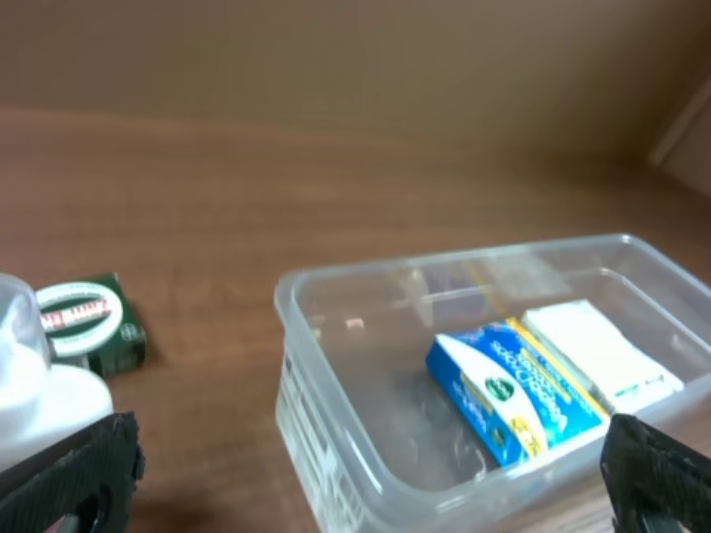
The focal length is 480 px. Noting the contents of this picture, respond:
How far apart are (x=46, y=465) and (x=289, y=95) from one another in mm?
600

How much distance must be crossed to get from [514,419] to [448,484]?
0.180 ft

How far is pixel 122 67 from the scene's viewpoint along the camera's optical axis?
53.0 cm

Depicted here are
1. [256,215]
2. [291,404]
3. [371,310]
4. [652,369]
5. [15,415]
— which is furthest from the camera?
[256,215]

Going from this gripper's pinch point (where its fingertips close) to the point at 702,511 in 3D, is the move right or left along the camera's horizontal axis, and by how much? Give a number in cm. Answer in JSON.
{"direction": "right", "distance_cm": 4.6}

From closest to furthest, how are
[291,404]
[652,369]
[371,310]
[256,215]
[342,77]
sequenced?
[291,404], [371,310], [652,369], [256,215], [342,77]

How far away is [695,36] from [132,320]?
3.239ft

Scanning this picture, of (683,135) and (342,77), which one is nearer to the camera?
(342,77)

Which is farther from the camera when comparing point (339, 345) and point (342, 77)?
point (342, 77)

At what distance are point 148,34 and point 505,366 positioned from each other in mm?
494

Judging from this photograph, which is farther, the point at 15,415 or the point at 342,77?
the point at 342,77

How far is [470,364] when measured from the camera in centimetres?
31.3

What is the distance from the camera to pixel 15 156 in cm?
44.9

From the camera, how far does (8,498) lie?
0.06m

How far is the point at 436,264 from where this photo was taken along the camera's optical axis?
0.30 meters

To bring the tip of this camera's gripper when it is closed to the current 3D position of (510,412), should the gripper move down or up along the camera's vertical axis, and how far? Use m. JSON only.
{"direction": "down", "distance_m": 0.054}

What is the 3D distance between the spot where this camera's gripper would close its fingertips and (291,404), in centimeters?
17.3

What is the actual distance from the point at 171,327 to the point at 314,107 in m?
0.41

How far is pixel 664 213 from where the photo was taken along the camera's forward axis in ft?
2.43

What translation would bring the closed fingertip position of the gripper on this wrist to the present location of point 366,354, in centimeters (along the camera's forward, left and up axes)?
(25.1, -0.5, -2.9)

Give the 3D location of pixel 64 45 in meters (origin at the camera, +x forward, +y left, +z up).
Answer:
(0.499, 0.297, 0.226)

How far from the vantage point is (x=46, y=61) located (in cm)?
50.2

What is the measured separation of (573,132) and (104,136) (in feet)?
2.44

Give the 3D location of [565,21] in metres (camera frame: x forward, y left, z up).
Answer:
(0.693, -0.310, 0.362)

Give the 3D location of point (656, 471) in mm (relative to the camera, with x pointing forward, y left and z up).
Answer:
(76, -49, -34)

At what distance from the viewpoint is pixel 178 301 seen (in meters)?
0.35

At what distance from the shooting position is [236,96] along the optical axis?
1.951ft
